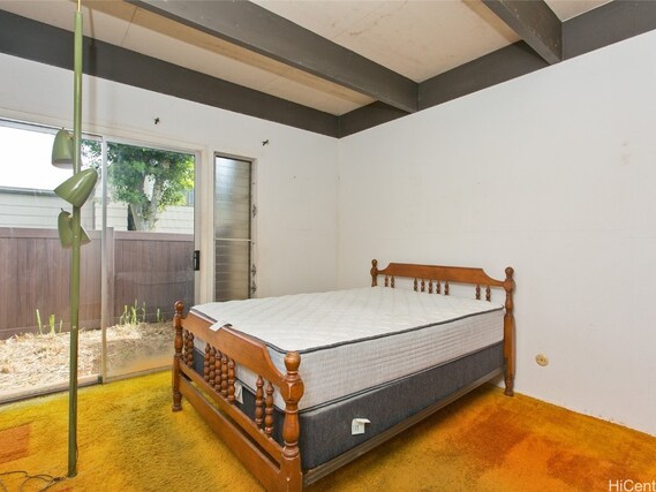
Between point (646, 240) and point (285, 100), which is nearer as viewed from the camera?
point (646, 240)

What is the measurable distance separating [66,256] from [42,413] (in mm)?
1175

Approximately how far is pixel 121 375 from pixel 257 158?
238cm

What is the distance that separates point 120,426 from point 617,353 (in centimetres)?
322

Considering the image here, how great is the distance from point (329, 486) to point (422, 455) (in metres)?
0.57

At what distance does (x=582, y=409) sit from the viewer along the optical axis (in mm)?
2393

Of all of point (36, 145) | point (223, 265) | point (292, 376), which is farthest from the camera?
point (223, 265)

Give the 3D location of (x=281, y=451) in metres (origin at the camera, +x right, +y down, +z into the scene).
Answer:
(-0.18, 0.82, 1.41)

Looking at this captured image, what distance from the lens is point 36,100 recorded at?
2589mm

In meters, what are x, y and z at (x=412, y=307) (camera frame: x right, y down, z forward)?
(0.62, 0.45, 2.58)

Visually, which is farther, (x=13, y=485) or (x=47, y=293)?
(x=47, y=293)

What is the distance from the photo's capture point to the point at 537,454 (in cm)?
194

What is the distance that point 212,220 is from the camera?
3.44m

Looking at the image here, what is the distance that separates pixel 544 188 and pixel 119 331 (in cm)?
364

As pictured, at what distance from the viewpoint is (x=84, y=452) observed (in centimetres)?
198

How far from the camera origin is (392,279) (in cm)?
369

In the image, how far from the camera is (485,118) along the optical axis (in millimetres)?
2944

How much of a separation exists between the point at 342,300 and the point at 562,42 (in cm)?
250

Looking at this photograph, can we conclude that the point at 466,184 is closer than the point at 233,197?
Yes

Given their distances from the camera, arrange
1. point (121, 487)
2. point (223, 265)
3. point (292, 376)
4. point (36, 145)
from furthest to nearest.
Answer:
point (223, 265)
point (36, 145)
point (121, 487)
point (292, 376)

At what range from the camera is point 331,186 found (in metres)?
4.38

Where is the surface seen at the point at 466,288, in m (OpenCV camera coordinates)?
(1.21, 0.37, 3.06)

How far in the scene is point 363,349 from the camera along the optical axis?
171 cm
